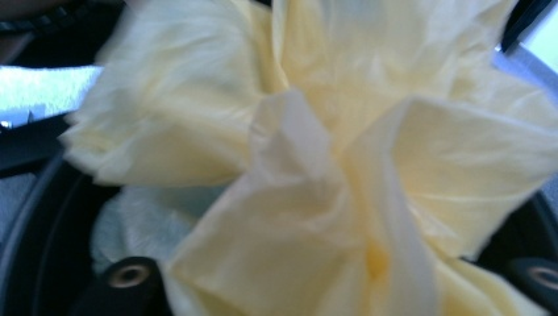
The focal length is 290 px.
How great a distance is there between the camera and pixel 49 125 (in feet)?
1.432

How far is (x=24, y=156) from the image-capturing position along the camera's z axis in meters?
0.414

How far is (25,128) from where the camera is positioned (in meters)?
0.440

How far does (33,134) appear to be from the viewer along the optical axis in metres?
0.431

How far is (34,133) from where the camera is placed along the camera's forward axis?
0.433 m
